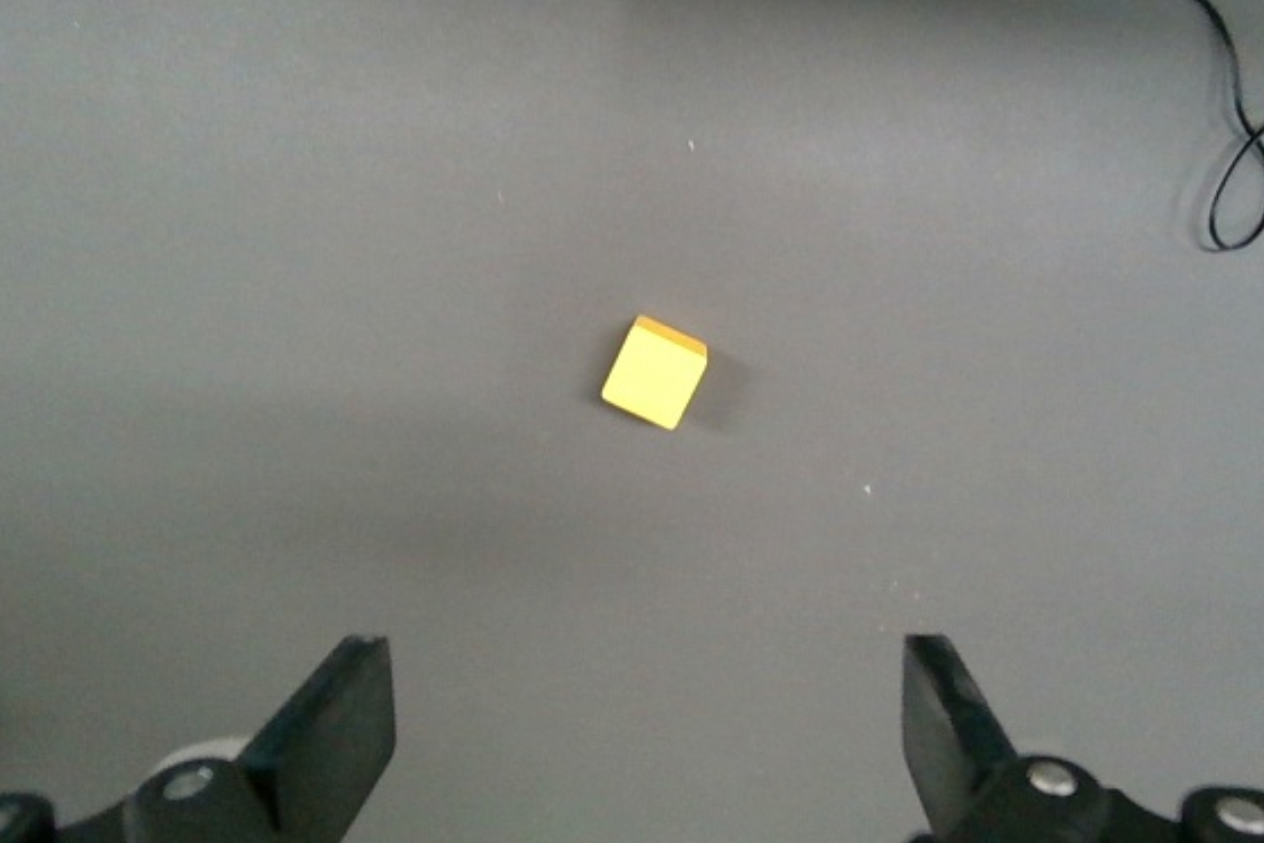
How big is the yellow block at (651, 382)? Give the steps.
Real size ~ 5.5 cm
Edges: (637, 413), (676, 331)
Size in the image = sqrt((676 - 637)**2 + (413 - 331)**2) = 91 px
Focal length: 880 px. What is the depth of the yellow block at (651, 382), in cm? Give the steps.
Distance = focal length * real size / size in the image = 880 * 5.5 / 91 = 53.2 cm
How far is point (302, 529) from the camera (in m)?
0.61
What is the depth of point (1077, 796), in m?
0.10
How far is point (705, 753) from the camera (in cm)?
63.1
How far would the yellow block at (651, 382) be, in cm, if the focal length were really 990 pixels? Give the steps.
Distance = focal length * real size / size in the image = 990 * 5.5 / 91 = 59.8 cm
